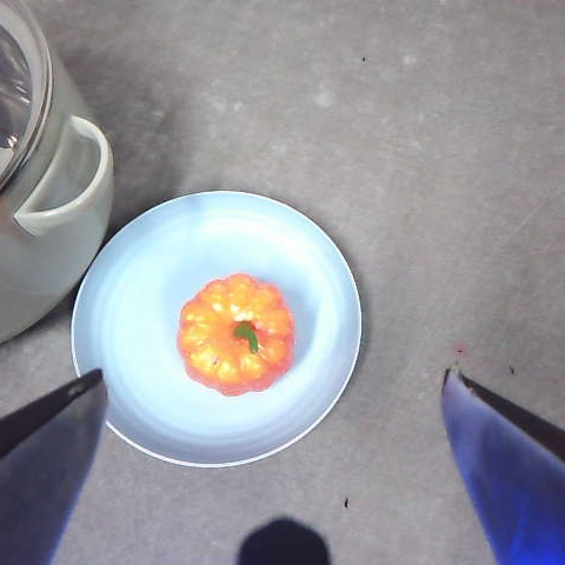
L/R of the blue plate at (131,330) w.r.t. gripper:
Left.
approach-axis distance from the jaw tips to the blue plate at (131,330):
9.2 in.
